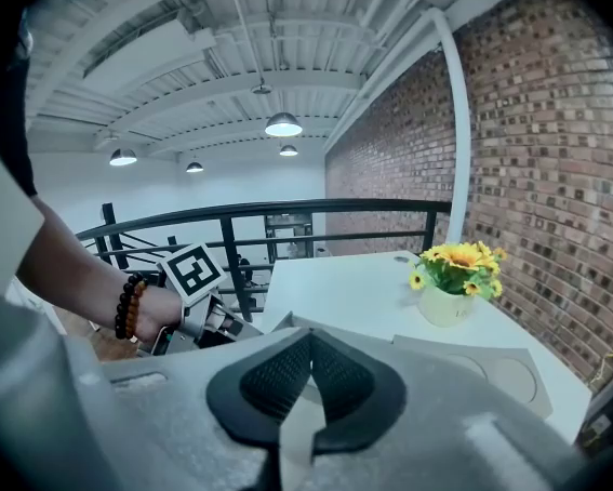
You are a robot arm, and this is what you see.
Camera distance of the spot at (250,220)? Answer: Roughly 5406 mm.
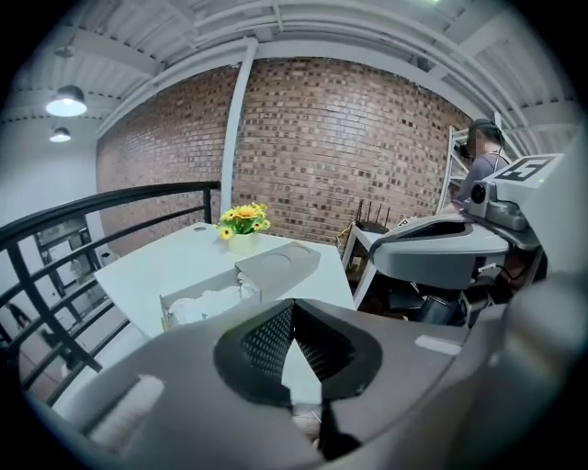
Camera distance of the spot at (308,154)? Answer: Roughly 1143 mm.
